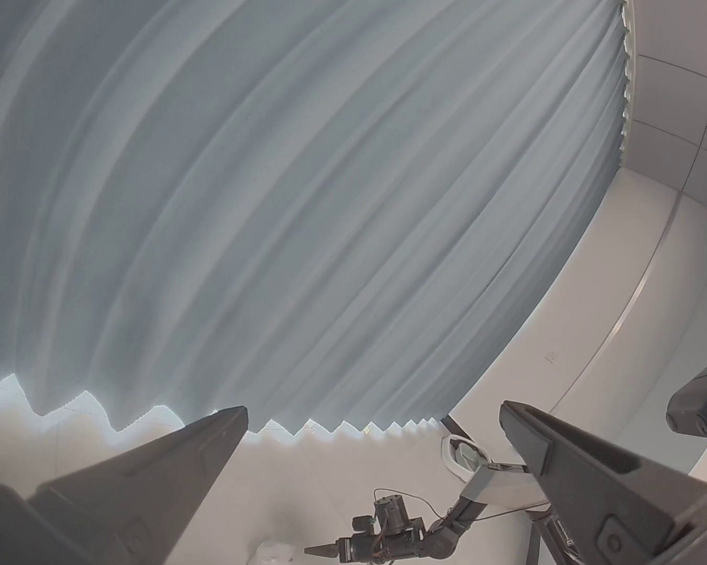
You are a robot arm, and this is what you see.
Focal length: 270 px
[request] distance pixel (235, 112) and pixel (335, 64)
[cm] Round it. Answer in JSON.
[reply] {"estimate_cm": 19}
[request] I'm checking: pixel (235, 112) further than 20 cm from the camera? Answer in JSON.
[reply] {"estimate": true}
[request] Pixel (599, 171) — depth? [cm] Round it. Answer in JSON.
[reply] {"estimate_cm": 127}
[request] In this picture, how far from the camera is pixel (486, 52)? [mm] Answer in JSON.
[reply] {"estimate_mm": 497}
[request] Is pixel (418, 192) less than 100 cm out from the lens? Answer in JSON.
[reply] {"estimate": true}
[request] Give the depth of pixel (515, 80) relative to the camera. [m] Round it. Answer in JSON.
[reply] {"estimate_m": 0.58}
